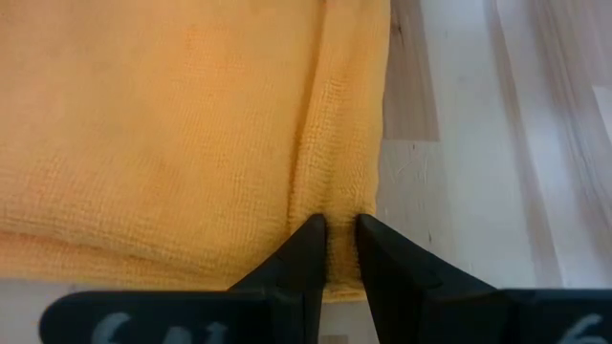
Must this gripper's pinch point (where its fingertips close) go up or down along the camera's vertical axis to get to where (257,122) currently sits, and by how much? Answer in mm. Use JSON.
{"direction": "up", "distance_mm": 39}

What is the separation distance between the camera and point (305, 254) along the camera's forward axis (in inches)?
2.90

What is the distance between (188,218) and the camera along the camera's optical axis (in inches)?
3.93

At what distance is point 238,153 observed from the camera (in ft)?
0.359

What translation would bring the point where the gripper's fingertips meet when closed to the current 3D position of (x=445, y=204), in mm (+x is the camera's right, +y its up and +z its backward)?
(44, 8, -14)

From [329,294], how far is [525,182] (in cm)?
9.7

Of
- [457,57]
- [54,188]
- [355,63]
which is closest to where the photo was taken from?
[54,188]

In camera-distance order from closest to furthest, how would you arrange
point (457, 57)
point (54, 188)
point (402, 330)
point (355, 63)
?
1. point (402, 330)
2. point (54, 188)
3. point (355, 63)
4. point (457, 57)

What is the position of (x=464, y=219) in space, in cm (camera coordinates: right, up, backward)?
(6.2, -1.7, -12.3)

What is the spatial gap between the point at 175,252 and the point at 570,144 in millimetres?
170

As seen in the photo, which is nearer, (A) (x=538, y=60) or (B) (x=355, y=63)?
(B) (x=355, y=63)

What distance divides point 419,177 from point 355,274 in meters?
0.050

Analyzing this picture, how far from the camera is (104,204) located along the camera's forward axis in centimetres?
9.4

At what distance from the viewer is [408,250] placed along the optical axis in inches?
2.97

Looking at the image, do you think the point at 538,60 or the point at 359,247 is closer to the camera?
the point at 359,247

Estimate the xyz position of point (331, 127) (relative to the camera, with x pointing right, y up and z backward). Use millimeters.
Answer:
(8, 18, -114)

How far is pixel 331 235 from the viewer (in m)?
0.103

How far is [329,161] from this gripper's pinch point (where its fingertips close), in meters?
0.024

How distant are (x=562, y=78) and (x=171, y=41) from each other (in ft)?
0.587

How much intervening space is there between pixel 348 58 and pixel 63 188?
10.7 cm

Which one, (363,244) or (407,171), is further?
(407,171)

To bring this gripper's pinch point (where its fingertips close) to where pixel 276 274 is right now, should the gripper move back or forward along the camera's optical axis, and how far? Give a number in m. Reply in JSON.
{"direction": "back", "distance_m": 0.046}

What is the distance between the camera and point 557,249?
124 mm

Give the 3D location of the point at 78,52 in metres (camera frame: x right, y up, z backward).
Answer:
(-0.083, 0.045, -0.111)

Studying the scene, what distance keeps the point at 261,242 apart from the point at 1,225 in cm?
7.6

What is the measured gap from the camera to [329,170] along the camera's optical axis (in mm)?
109

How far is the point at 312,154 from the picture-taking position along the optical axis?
0.111 metres
